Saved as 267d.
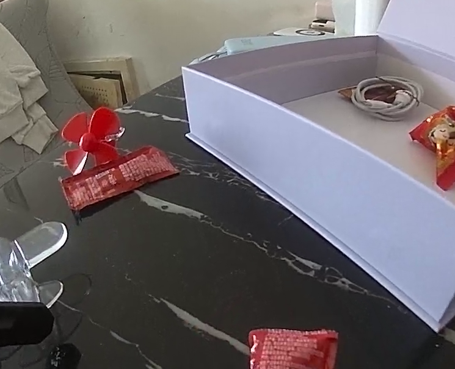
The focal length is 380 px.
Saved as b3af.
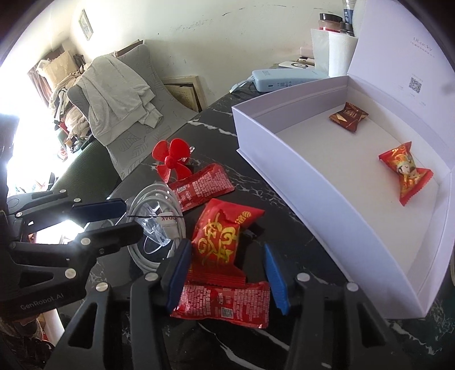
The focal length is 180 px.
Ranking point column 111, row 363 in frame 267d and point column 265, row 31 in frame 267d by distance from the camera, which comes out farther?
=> Point column 265, row 31 in frame 267d.
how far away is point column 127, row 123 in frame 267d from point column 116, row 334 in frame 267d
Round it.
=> 22 cm.
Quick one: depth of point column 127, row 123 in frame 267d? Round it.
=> 33 cm.
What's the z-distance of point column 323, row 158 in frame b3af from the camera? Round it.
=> 16 cm.
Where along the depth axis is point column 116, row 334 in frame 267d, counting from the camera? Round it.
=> 15 cm.
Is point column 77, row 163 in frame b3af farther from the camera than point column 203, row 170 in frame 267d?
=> Yes.
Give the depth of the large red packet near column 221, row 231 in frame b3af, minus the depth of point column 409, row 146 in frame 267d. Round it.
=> -14 cm.
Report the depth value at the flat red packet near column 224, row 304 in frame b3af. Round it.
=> 11 cm.
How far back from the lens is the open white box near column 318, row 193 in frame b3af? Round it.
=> 10 cm.
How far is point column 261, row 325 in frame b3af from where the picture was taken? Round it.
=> 9 cm.
